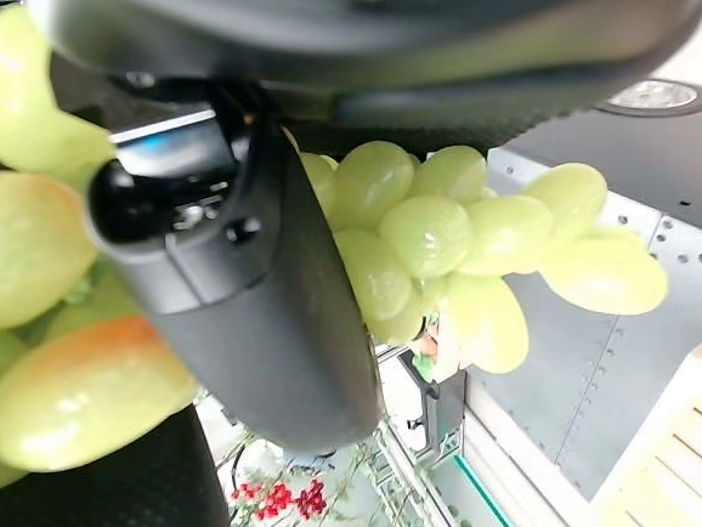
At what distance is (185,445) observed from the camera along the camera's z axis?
99 millimetres

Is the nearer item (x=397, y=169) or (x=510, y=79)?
(x=510, y=79)

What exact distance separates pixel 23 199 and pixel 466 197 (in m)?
0.105

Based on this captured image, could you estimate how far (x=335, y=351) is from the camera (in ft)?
0.238

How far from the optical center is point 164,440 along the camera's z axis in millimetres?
96

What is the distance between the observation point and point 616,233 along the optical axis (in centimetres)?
11.1

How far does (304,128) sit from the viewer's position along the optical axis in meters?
0.086

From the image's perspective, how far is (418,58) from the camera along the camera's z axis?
0.154 ft

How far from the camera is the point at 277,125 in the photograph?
0.064 metres

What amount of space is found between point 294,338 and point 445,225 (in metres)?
0.048

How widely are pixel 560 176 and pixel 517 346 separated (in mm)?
54

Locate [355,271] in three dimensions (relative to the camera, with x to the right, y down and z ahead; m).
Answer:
(0.001, 0.002, 0.090)

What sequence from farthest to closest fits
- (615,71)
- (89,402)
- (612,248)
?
1. (612,248)
2. (89,402)
3. (615,71)

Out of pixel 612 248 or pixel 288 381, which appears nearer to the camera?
pixel 288 381

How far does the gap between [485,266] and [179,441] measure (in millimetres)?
95

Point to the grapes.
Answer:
(453, 239)

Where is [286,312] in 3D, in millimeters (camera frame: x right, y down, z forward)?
(-11, 8, 62)

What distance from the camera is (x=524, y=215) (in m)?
0.098
